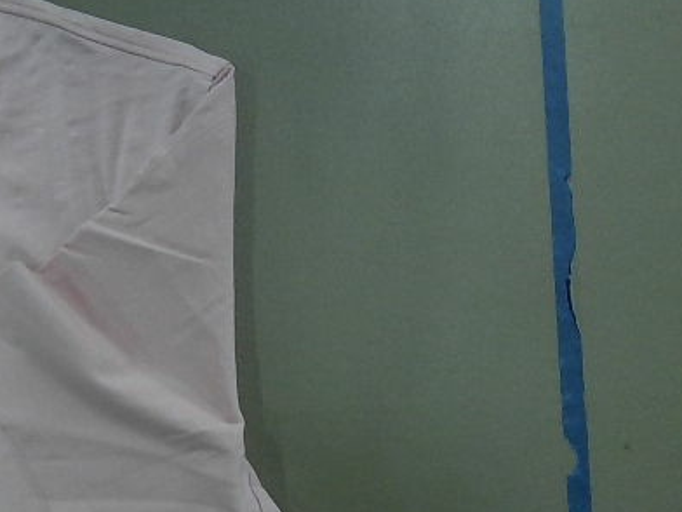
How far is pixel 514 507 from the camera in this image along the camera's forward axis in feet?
1.175

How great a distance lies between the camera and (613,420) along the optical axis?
1.183 ft

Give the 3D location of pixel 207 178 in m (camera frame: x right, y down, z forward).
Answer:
(-0.062, -0.036, 0.376)

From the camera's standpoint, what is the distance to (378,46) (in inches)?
14.93

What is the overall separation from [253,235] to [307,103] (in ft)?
0.217

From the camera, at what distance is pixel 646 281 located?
36.6 centimetres

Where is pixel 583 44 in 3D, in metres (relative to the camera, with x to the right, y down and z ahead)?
(0.107, -0.093, 0.376)

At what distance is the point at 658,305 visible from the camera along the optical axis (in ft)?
1.196

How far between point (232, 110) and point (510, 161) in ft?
0.423

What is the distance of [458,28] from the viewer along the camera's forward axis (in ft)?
1.242

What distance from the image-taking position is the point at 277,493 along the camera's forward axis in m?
0.363

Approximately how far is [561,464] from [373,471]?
82 millimetres

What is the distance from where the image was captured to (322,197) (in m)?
0.374

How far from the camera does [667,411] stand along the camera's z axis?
14.18 inches

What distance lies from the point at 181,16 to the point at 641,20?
207mm

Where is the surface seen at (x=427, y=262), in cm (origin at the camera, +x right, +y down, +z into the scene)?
(3.9, 0.3, 36.9)

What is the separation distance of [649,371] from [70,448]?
264mm

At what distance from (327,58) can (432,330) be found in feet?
0.439
